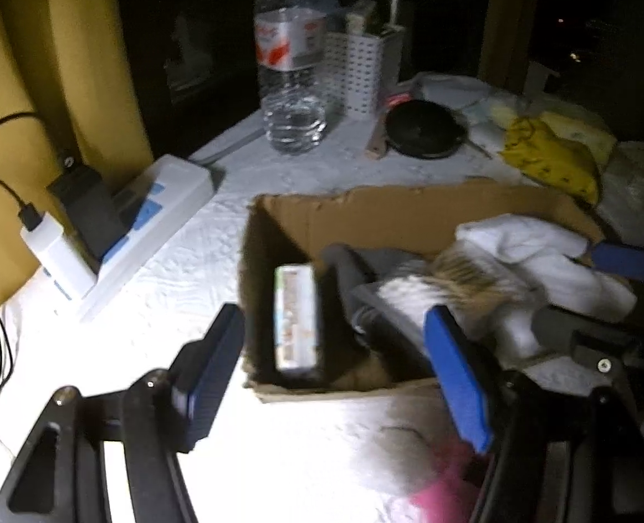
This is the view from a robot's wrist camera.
<question>The spot at (460, 227) or the spot at (500, 137): which one is farther away from the camera?</question>
<answer>the spot at (500, 137)</answer>
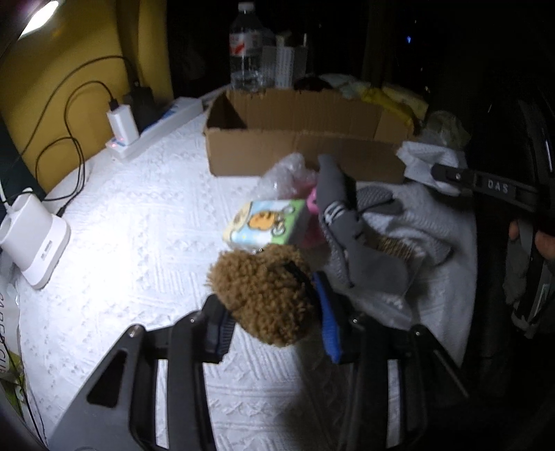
<question>The spot at (137, 156) or the spot at (226, 74): which one is farther away from the camera?</question>
<answer>the spot at (226, 74)</answer>
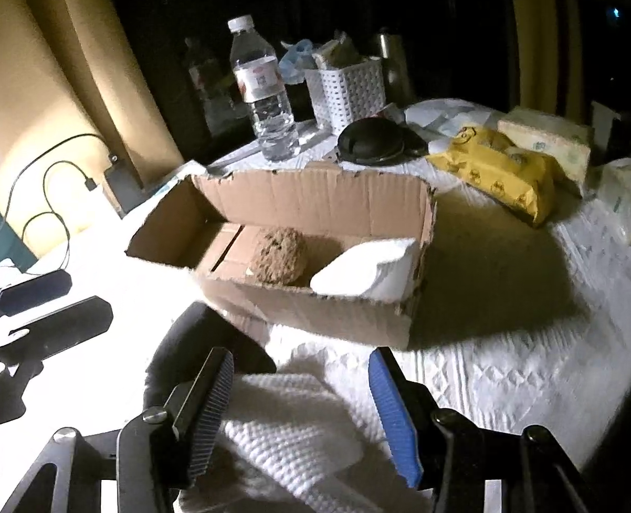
<question>The spot at (486, 167) or the spot at (413, 456): which one is farther away from the camera?</question>
<answer>the spot at (486, 167)</answer>
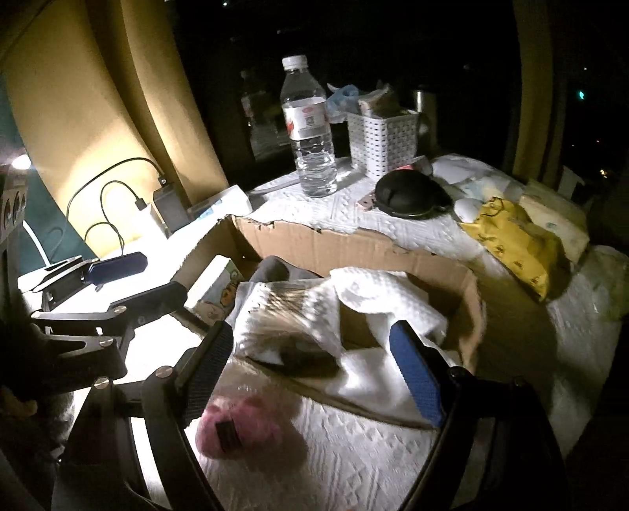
<question>The spot at (492, 183) or the spot at (196, 197): which one is farther away from the camera?</question>
<answer>the spot at (196, 197)</answer>
